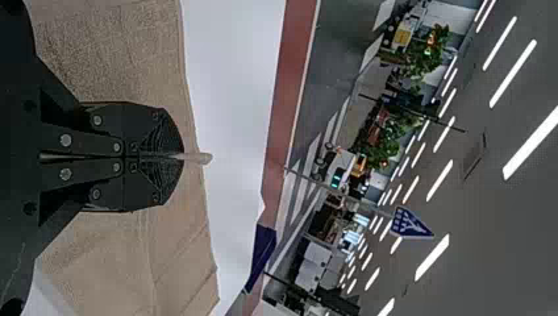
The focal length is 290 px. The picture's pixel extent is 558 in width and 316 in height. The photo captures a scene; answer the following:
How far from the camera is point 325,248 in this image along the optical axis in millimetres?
9074

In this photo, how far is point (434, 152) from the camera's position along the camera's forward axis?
26.913ft

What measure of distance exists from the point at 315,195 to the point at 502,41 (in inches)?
225.64

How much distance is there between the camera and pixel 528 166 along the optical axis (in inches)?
134.34

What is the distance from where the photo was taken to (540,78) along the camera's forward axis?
13.265 ft

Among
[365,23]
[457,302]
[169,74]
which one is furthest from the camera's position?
[365,23]

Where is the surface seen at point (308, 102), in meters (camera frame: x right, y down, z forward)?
(0.390, -0.728, 3.794)

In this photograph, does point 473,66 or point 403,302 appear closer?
point 403,302

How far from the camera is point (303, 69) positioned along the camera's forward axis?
3.114 m

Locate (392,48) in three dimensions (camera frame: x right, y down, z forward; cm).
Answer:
(313.9, -300.6, 783.3)

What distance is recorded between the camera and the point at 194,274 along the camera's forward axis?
0.589 metres

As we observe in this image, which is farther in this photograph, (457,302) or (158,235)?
(457,302)

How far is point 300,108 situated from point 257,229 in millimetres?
1724

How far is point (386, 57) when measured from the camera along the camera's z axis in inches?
309.79

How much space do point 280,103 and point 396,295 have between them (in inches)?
212.81

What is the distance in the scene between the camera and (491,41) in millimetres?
7673

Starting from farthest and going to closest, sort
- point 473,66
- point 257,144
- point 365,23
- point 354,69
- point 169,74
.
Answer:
1. point 473,66
2. point 354,69
3. point 365,23
4. point 257,144
5. point 169,74

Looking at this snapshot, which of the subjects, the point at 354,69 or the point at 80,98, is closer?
the point at 80,98

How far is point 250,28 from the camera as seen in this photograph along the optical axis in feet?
1.370

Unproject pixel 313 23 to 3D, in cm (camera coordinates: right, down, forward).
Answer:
(34.9, -134.8, 286.0)

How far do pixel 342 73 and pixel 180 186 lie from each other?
489.0 centimetres

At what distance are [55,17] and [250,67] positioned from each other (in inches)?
11.48

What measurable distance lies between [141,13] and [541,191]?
400.9cm
